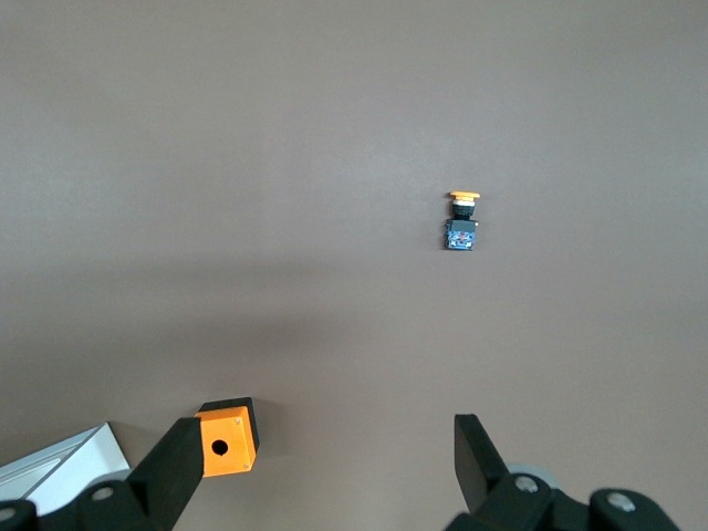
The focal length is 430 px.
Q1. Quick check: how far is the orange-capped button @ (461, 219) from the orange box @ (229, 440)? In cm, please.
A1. 42.5

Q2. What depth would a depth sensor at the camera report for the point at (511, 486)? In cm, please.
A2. 10.5

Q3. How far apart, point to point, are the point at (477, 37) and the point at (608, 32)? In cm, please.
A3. 17.8

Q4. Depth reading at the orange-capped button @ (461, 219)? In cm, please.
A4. 57.4

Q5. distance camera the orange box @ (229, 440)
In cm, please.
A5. 56.2

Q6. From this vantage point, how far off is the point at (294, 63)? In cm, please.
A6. 56.3

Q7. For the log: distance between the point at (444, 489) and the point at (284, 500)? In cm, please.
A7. 24.2

